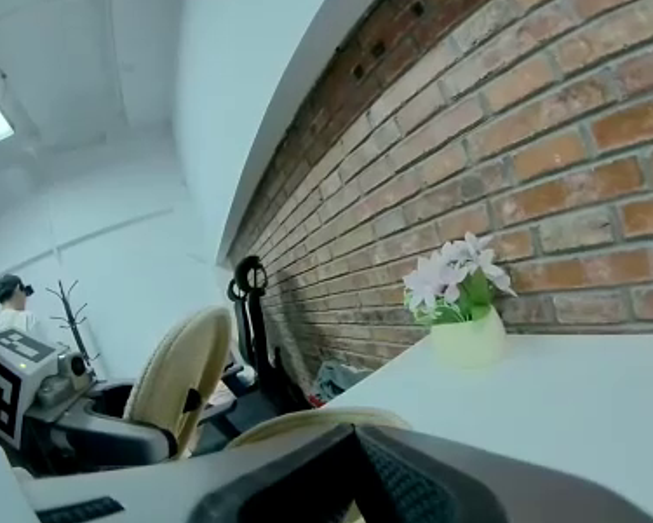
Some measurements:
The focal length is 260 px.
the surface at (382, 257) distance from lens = 682 millimeters
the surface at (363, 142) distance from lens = 623 millimeters
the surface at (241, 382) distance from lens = 1554 millimeters
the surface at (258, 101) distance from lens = 710 millimeters
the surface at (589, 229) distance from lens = 271 millimeters
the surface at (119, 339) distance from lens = 2128 millimeters
